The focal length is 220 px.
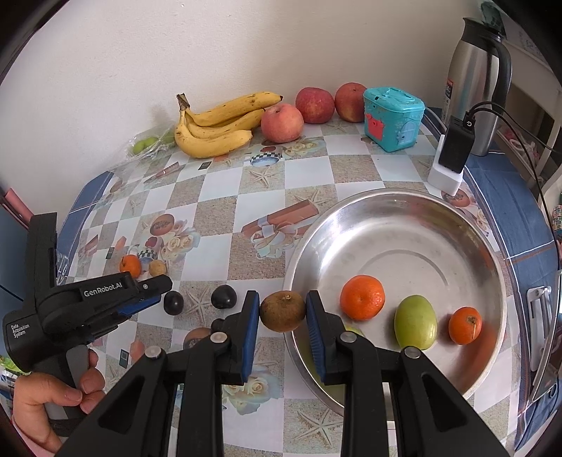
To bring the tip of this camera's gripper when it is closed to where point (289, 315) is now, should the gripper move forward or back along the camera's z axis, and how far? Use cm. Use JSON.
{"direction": "back", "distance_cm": 1.9}

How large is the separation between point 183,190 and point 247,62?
29.4 centimetres

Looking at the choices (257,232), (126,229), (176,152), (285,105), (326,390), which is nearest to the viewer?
(326,390)

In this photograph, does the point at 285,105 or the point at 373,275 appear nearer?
the point at 373,275

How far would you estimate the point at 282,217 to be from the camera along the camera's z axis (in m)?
0.260

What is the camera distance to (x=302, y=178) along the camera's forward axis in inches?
11.27

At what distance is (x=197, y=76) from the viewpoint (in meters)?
0.339

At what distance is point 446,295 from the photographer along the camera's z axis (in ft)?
0.559

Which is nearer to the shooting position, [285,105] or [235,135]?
[285,105]

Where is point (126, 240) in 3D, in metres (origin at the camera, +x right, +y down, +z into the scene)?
(-0.271, -0.002, 0.311)

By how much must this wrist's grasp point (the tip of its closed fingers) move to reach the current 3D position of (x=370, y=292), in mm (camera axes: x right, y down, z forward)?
(73, 5, 33)

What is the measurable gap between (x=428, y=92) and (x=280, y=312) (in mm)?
557

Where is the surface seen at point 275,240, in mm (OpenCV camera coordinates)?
(-5, -1, 246)

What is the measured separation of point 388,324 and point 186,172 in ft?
1.275

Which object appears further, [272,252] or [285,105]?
[285,105]

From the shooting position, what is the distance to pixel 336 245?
0.219 metres

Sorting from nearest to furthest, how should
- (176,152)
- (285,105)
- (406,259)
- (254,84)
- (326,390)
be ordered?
(326,390) → (406,259) → (285,105) → (254,84) → (176,152)

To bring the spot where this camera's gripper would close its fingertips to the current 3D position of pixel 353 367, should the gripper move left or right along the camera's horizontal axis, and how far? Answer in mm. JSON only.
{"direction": "right", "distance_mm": 23}

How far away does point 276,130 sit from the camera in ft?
1.020

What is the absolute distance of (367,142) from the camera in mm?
304

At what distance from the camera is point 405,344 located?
5.53 inches

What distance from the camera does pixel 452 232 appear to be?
0.612 ft

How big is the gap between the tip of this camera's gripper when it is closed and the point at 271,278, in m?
0.096

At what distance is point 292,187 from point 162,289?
0.662 ft

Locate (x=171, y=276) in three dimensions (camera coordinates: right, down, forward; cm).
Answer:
(-14.0, 4.4, 25.3)

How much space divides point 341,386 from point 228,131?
1.354 ft

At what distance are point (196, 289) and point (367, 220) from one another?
211 mm
